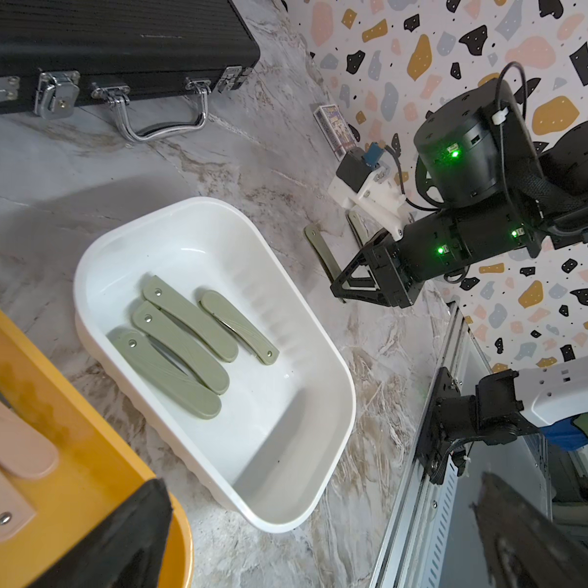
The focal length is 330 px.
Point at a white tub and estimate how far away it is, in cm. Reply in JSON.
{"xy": [261, 454], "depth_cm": 31.1}
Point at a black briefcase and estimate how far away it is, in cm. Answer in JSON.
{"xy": [39, 56], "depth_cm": 22.0}
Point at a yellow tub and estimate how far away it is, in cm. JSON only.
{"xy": [101, 468], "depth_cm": 20.4}
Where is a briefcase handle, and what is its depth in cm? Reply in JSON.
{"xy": [114, 94], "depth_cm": 28.2}
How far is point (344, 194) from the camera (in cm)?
32.7
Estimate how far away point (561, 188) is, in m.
0.25
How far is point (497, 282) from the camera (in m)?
0.73
